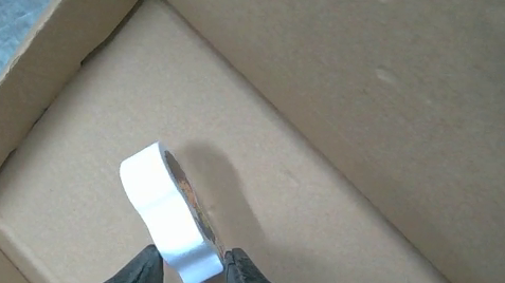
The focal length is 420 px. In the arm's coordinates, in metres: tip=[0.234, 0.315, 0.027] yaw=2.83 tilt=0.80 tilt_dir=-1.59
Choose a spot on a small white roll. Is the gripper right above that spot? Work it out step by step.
Small white roll: at (158, 190)
Where the gripper would land: (201, 250)
Error right in the picture ≈ -0.008 m
Error up in the picture ≈ 0.023 m
Picture right, in the arm's axes = (cos(yaw), sin(yaw)) = (cos(2.83), sin(2.83)) = (-0.952, 0.307)
Picture up, in the arm's axes = (-sin(yaw), cos(yaw)) = (-0.307, -0.952)
Move = error right × picture right + error up × picture up = -0.008 × (-0.952, 0.307) + 0.023 × (-0.307, -0.952) = (0.001, -0.024) m
Target = tip + move = (0.234, 0.315) + (0.001, -0.024) = (0.235, 0.291) m
Distance to move = √(0.001² + (-0.024)²) = 0.024 m
Lined up (within 0.02 m)? 0.024 ≥ 0.02, so no
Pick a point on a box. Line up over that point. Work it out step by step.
Box: at (348, 58)
Where the gripper would land: (201, 250)
Error right in the picture ≈ 0.047 m
Error up in the picture ≈ 0.057 m
Picture right, in the arm's axes = (cos(yaw), sin(yaw)) = (cos(2.83), sin(2.83)) = (-0.952, 0.307)
Picture up, in the arm's axes = (-sin(yaw), cos(yaw)) = (-0.307, -0.952)
Move = error right × picture right + error up × picture up = 0.047 × (-0.952, 0.307) + 0.057 × (-0.307, -0.952) = (-0.062, -0.040) m
Target = tip + move = (0.234, 0.315) + (-0.062, -0.040) = (0.172, 0.275) m
Distance to move = √((-0.062)² + (-0.040)²) = 0.074 m
Lined up before moving (within 0.02 m)? 0.074 ≥ 0.02, so no
